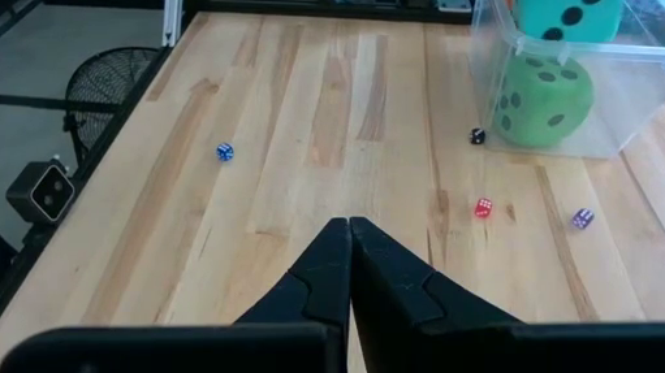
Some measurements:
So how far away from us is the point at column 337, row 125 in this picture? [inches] ~20.2 in.
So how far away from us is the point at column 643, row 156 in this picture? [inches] ~19.1 in.
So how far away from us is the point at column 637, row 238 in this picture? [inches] ~16.3 in.
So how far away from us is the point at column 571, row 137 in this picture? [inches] ~18.1 in.
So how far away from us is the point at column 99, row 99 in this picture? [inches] ~46.9 in.
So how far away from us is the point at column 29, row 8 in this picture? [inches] ~92.5 in.
